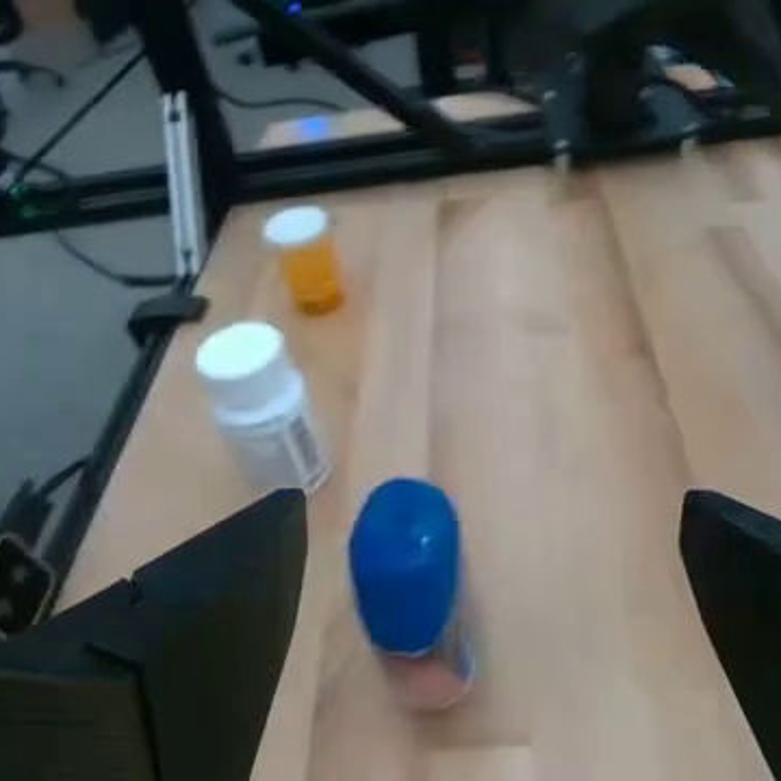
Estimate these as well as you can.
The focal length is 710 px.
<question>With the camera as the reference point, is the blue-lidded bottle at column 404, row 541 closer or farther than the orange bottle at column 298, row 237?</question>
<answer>Closer.</answer>
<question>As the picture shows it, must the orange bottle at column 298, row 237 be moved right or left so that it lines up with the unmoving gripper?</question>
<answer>Right.</answer>
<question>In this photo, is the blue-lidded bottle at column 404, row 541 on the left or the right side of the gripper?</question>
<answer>Left.</answer>
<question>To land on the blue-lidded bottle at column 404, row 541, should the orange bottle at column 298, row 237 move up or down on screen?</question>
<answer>Down.</answer>
